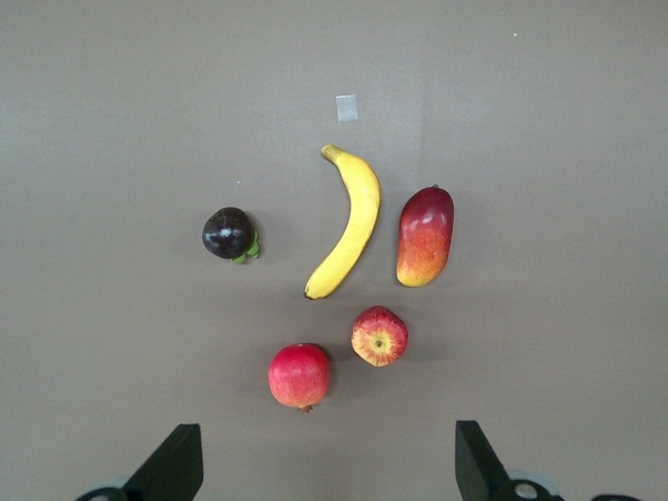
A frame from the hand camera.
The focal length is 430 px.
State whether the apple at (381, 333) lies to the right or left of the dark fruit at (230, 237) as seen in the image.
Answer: Right.
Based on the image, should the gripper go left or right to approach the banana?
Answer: Right.
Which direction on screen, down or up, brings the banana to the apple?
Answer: Down.
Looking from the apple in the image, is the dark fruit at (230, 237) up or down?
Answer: Up.
